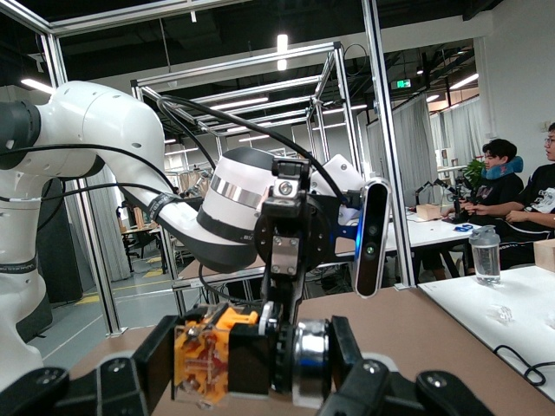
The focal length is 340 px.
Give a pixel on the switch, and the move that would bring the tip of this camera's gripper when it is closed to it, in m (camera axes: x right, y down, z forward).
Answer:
(205, 354), offset (-0.018, -0.003, -0.033)

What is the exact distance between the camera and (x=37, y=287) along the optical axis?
2.083 ft

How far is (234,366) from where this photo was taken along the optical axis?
5.07 inches

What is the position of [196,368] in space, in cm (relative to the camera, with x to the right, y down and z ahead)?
(-3.3, 6.3, 13.2)

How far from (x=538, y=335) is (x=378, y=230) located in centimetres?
80.9

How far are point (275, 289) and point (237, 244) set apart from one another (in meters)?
0.140

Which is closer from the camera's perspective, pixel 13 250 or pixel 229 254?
pixel 229 254

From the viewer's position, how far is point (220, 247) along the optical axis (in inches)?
14.99

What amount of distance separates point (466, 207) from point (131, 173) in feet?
7.324

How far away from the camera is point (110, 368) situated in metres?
0.110

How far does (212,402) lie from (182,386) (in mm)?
14

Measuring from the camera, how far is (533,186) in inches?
86.36

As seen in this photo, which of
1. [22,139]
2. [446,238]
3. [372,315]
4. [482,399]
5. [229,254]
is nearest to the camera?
[229,254]

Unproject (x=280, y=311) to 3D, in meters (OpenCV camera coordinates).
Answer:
(0.000, 0.045, 0.147)

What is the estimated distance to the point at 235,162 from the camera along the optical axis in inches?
14.42

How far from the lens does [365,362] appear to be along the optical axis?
0.113 meters

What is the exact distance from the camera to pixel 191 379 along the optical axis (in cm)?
13.2

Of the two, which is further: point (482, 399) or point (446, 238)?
point (446, 238)
